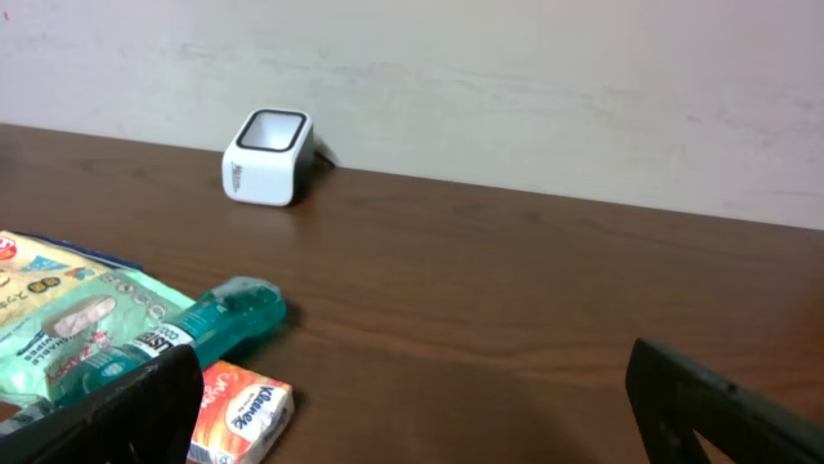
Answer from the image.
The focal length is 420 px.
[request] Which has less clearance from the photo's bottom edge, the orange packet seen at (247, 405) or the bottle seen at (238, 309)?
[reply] the orange packet
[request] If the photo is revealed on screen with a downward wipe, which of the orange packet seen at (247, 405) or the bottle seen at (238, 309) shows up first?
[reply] the bottle
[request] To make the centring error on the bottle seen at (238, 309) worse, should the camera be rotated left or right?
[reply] right
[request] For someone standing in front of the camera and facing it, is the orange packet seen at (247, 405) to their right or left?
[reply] right
